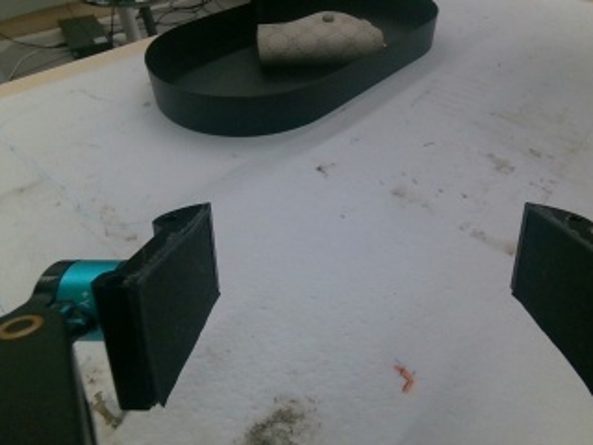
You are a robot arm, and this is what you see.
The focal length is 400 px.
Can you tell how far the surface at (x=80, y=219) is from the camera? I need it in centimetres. 22.9
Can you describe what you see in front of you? A stained white tabletop lies between your open gripper fingers, with a black oval tray holding a beige patterned object farther back and some cables in the background.
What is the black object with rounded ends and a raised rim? A tray
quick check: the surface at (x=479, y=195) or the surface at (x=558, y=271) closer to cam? surface at (x=558, y=271)
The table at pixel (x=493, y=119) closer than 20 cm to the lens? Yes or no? no
